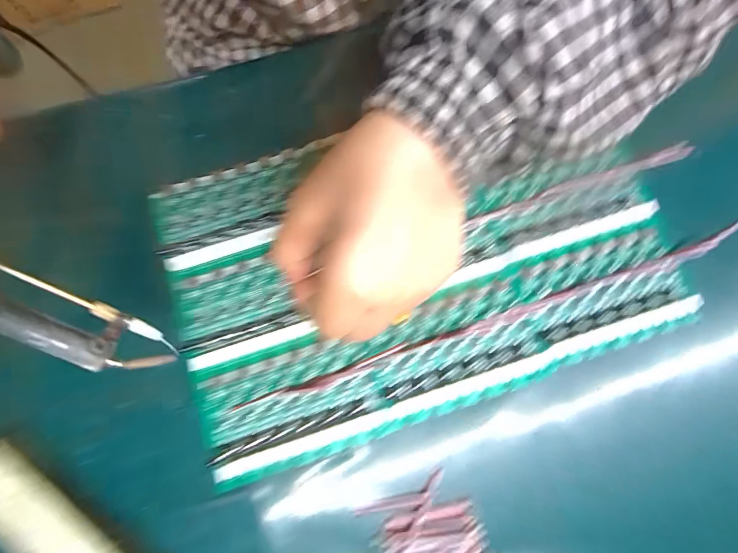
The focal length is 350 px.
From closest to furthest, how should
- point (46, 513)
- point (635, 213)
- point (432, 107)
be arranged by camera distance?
point (432, 107)
point (46, 513)
point (635, 213)

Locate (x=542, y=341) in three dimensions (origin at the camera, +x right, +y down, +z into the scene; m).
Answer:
(0.106, 0.040, 0.212)

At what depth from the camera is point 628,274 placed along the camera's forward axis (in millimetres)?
217

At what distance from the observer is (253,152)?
0.256 metres

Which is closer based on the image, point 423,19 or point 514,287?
point 423,19

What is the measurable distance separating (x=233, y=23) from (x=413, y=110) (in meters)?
0.194

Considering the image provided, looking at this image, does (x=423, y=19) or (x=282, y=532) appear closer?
(x=423, y=19)

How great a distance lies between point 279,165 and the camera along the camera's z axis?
231 mm

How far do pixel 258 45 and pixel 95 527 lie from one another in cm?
33.4

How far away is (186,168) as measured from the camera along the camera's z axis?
0.238 meters

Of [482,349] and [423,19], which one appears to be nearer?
[423,19]

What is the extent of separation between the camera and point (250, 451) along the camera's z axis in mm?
200

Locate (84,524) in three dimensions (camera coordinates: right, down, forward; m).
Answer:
(-0.151, 0.132, 0.185)

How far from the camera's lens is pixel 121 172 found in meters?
0.221

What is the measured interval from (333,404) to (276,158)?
0.531ft

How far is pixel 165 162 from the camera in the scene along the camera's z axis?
232 mm

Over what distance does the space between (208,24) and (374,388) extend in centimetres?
28.4

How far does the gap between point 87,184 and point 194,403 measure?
0.149m

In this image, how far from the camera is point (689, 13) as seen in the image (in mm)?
174

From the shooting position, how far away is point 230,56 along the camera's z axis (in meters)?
0.280

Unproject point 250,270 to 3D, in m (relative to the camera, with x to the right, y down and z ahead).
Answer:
(-0.075, -0.004, 0.221)

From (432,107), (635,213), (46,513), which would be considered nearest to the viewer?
(432,107)

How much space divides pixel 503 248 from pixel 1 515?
311mm
